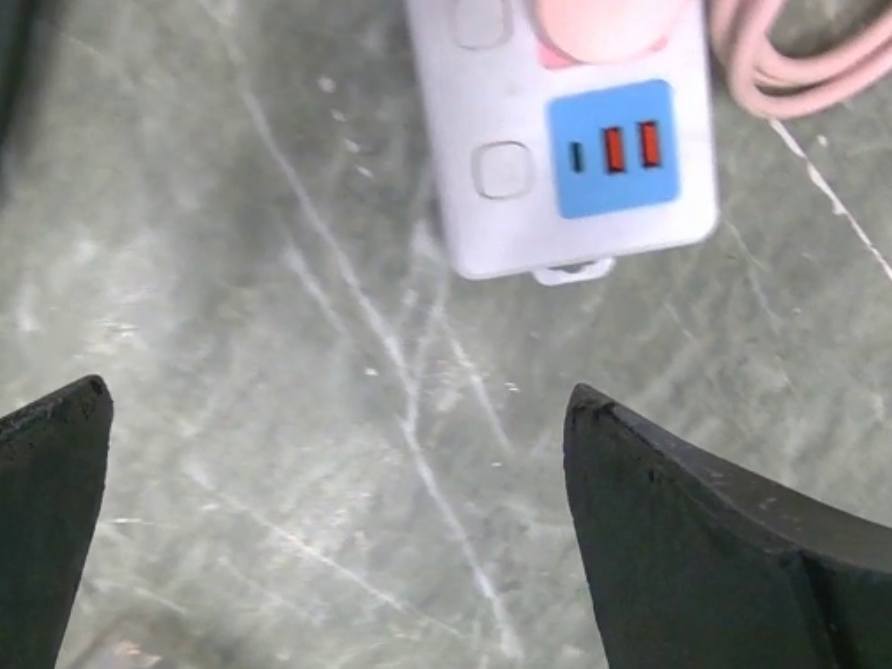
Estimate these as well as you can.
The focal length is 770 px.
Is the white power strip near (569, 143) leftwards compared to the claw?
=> No.
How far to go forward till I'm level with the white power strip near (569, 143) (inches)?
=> 3.6
